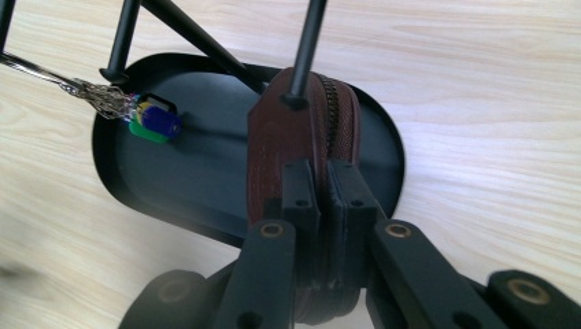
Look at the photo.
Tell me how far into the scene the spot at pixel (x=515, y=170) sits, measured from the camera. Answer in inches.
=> 8.8 inches
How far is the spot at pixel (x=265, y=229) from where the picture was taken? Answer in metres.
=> 0.071 metres
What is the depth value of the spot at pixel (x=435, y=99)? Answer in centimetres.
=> 24.3 centimetres
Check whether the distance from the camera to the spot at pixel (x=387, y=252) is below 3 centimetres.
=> no
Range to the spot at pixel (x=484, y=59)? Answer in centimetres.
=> 23.7 centimetres
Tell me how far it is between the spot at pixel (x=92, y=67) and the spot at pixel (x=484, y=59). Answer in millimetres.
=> 399 millimetres
